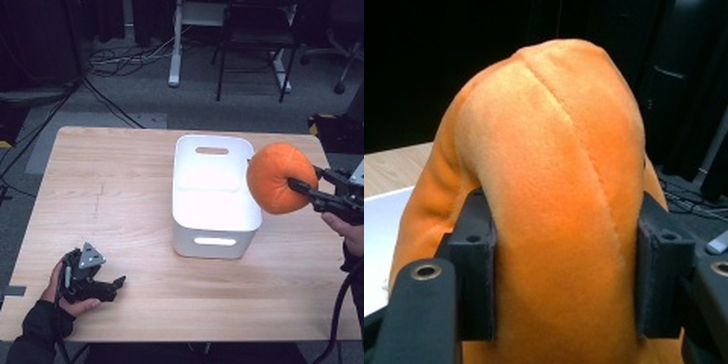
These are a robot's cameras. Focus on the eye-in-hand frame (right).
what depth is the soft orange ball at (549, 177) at 7.5cm
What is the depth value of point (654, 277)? 7.4cm
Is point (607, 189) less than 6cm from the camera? no
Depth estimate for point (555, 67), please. 8.2cm
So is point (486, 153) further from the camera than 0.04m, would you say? yes
